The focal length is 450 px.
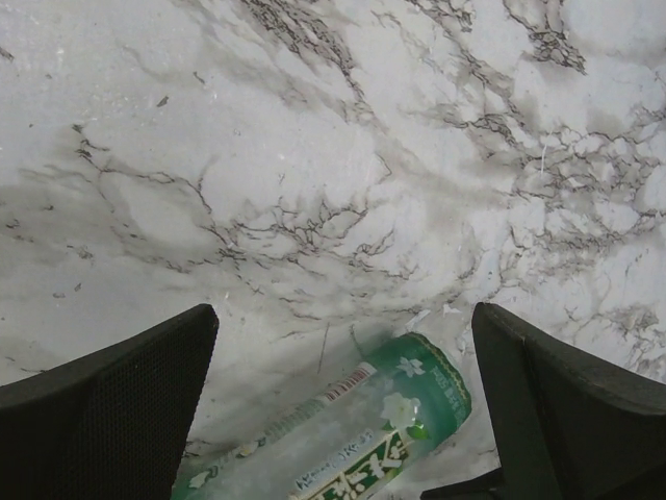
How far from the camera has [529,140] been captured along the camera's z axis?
1.043ft

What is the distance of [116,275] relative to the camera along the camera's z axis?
21.1 cm

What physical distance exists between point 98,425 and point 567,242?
1.217 ft

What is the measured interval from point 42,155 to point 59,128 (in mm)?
13

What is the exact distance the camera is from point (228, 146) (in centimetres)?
22.2

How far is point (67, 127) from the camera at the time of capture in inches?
7.52

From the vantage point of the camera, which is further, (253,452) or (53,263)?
(253,452)

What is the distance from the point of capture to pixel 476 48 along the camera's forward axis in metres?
0.279

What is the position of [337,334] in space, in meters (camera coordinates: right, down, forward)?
(0.003, 0.052, 0.274)

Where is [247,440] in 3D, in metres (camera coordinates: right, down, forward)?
(-0.049, 0.109, 0.260)

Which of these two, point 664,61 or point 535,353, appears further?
point 664,61

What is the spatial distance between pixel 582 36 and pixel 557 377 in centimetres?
33.0

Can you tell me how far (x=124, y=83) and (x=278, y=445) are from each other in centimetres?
18.2

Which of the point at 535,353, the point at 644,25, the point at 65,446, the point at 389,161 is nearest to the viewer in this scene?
the point at 65,446

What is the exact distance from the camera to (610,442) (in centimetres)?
6.8

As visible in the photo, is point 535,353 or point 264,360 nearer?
point 535,353

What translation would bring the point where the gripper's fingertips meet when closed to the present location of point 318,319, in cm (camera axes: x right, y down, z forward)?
(-1.1, 2.0, 11.7)

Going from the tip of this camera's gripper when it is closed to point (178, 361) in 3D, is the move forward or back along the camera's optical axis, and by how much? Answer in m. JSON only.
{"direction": "back", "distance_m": 0.029}

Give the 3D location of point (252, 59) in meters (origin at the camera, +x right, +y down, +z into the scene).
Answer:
(-0.038, -0.091, 0.219)

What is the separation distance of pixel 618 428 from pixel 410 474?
0.302 m

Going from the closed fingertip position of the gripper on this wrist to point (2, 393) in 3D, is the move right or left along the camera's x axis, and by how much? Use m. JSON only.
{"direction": "left", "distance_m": 0.060}

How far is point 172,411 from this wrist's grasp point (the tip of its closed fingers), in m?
0.059

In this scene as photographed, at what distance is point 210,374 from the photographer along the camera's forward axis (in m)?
0.242

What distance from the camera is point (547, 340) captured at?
10.5cm

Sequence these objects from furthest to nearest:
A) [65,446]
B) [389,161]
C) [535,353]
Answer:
[389,161], [535,353], [65,446]

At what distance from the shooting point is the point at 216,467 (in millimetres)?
231

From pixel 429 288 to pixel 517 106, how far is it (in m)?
0.141
